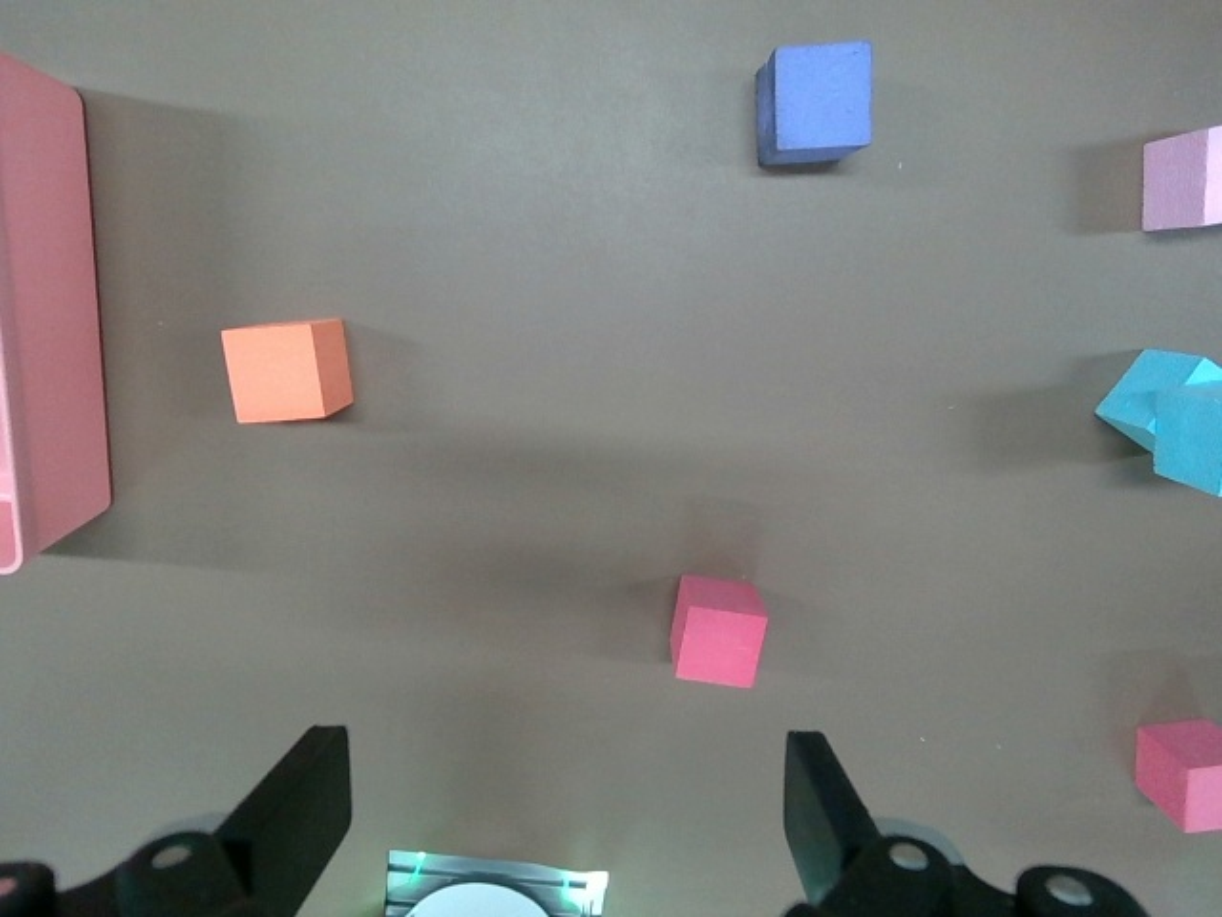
What's the grasp width for the orange cube near <289, 369>?
Options: 5 in | 3 in

3 in

So how far away from us is the purple cube near <816, 100> in this picture?
Options: 6 in | 3 in | 18 in | 10 in

18 in

I want to know how far the red cube near <720, 633> is from the purple cube near <816, 100>.
Options: 14 in | 22 in | 9 in | 36 in

14 in

